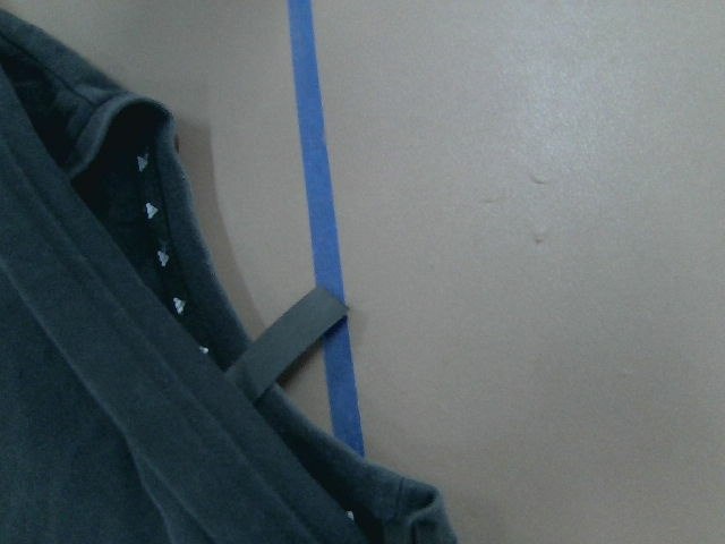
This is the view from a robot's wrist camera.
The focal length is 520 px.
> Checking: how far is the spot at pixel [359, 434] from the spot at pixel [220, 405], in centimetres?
I get 4.7 centimetres.
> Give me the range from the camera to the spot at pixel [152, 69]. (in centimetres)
Approximately 22.3 centimetres.
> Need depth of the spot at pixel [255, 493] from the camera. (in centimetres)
Roughly 15.2 centimetres from the viewpoint.
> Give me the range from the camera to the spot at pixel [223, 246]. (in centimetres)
Roughly 19.9 centimetres.
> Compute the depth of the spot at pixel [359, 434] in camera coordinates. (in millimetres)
I'd estimate 175 millimetres.
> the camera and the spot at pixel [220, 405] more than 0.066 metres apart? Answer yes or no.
Yes.
